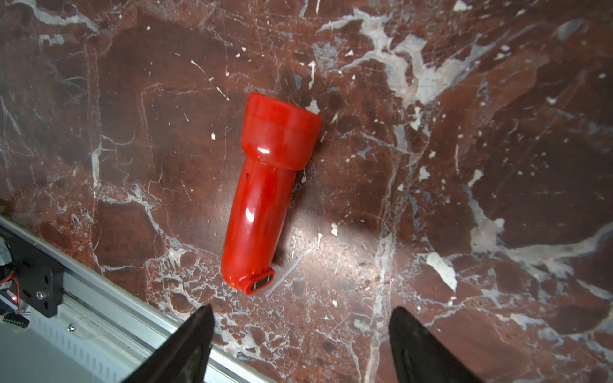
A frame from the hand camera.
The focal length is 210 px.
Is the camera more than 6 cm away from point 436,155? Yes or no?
Yes.
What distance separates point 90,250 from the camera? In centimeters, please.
It's about 23.8 cm away.
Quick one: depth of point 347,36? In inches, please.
5.4 in from the camera.
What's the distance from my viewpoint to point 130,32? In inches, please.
Roughly 7.1 in from the viewpoint.
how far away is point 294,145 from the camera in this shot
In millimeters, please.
118 mm.
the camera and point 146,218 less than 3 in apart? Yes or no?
No.
